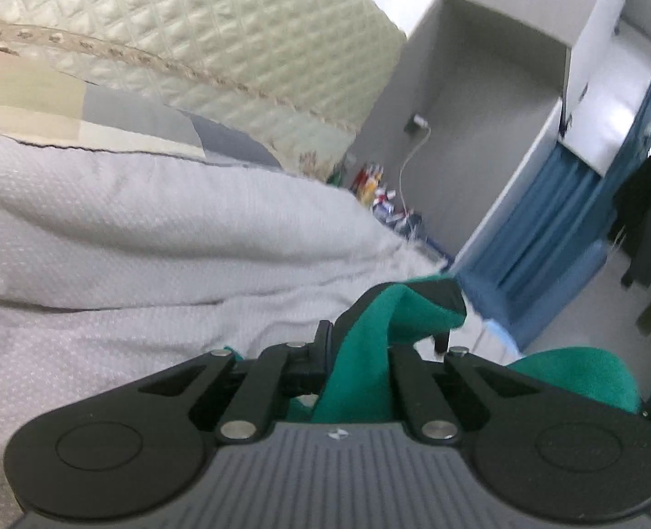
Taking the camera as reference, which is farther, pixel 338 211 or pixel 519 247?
pixel 519 247

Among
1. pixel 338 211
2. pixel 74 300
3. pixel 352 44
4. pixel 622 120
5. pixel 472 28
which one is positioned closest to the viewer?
pixel 74 300

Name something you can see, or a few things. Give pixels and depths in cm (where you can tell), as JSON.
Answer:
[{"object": "green garment", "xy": [364, 364]}, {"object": "quilted headboard", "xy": [213, 49], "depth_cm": 49.0}, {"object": "blue curtain", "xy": [542, 232], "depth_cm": 176.0}]

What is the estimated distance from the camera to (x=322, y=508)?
0.142ft

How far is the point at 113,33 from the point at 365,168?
3.222ft

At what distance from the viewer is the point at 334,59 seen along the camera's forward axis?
0.700m

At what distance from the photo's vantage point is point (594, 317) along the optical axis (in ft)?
5.209

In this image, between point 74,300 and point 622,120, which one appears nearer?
point 74,300

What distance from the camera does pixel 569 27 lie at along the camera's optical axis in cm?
61.1

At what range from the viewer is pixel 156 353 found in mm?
231

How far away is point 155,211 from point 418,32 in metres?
1.055

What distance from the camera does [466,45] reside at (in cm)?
108.8

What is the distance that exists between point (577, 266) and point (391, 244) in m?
1.048

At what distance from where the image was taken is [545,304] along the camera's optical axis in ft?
4.028

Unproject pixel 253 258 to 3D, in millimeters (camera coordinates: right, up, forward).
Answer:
(-80, 6, 376)

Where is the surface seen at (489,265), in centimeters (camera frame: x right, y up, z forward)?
(100.5, -1.2, 193.7)

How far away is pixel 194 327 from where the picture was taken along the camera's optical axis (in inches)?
10.80

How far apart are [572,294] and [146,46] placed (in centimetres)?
159.7
